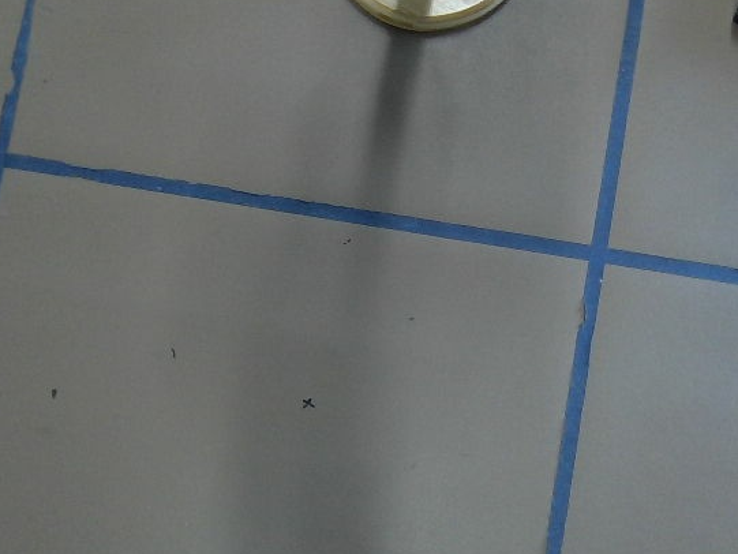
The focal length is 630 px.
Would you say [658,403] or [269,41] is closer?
[658,403]

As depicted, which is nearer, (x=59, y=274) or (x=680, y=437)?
(x=680, y=437)

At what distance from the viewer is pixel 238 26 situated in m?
0.422

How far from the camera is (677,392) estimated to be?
1.285 feet

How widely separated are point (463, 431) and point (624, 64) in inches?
10.15

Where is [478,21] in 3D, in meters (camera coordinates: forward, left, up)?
(0.413, -0.072, 0.168)

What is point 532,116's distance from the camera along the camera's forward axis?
40.7 centimetres

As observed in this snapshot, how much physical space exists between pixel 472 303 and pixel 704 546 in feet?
0.671

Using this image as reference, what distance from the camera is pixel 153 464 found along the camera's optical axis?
40.5 centimetres

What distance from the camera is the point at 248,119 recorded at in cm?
41.7

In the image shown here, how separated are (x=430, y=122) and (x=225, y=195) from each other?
5.60 inches

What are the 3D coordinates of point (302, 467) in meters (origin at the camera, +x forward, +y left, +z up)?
(0.400, 0.042, -0.120)

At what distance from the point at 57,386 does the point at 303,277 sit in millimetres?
175

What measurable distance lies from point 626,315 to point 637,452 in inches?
3.33

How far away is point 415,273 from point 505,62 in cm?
15.0

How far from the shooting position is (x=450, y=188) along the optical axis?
407 mm

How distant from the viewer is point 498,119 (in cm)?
40.8

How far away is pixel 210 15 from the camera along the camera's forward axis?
0.424 meters

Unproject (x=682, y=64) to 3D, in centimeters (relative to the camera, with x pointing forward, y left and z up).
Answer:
(40.5, -20.3, 13.7)

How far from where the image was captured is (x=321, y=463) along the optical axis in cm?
39.9

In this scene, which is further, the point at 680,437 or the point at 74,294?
the point at 74,294
